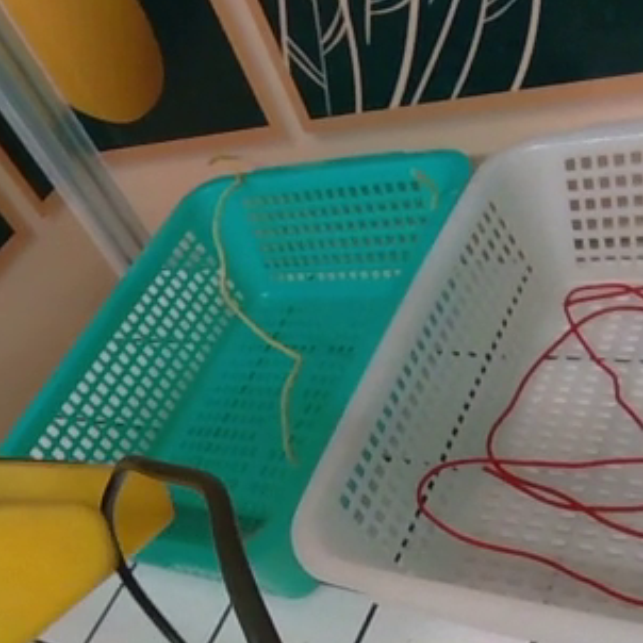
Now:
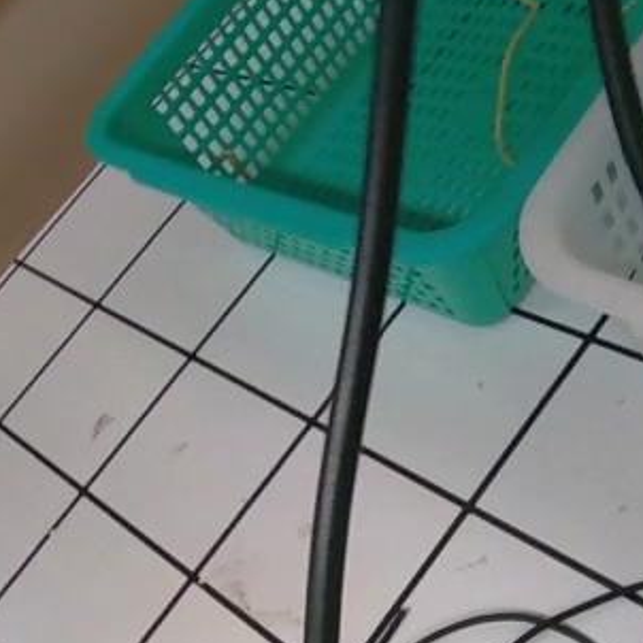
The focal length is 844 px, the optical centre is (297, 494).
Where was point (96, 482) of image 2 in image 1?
out of view
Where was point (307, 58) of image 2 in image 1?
[142, 408]
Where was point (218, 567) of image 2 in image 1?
out of view
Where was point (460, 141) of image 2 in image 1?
[267, 455]
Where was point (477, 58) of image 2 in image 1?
[271, 391]
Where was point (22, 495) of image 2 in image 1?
out of view
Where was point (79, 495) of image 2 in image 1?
out of view
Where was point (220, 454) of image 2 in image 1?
out of view
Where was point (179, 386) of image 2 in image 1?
out of view
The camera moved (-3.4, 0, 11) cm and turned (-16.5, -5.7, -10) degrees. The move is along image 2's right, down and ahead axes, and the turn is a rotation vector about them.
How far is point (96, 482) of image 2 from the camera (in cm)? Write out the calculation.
Match in image 1: out of view, so can't triangulate
Estimated depth: about 47.9 cm
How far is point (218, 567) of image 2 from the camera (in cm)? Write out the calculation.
Match in image 1: out of view, so can't triangulate
Estimated depth: about 42.0 cm
